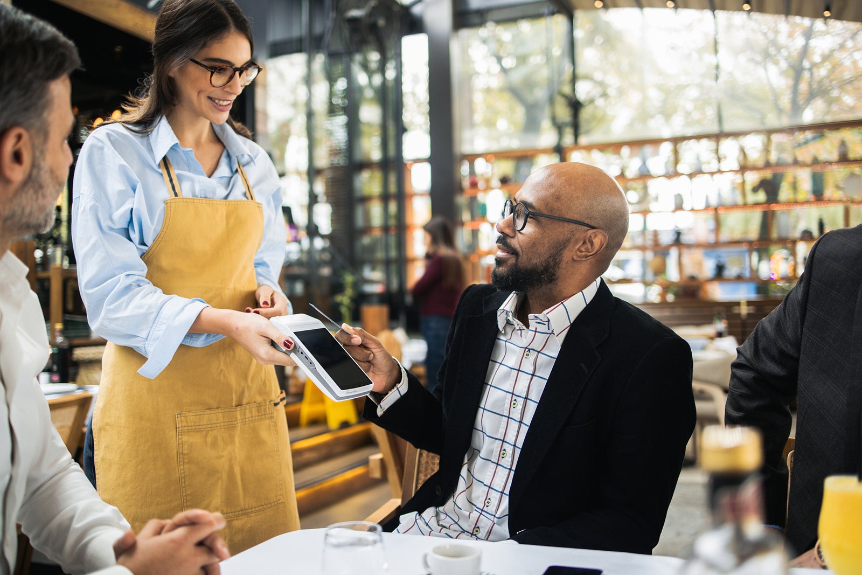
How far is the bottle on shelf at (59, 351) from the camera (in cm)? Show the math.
Endpoints: (59, 322), (59, 382)
Real size: about 30.7 cm
Size in pixels = 382 - 322 = 60 px
Focal length: about 700 px
Distance = focal length * real size / size in pixels = 700 * 30.7 / 60 = 358.2 cm
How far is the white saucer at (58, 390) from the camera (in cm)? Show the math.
Endpoints: (41, 390), (78, 387)
Real size: about 16.1 cm
Size in pixels = sqrt((78 - 41)^2 + (390 - 387)^2) = 37 px
Distance = focal length * real size / size in pixels = 700 * 16.1 / 37 = 304.6 cm
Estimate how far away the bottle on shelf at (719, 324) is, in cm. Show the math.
Endpoints: (719, 310), (725, 336)
Real size: about 27.2 cm
Size in pixels = sqrt((725 - 719)^2 + (336 - 310)^2) = 27 px
Distance = focal length * real size / size in pixels = 700 * 27.2 / 27 = 705.2 cm
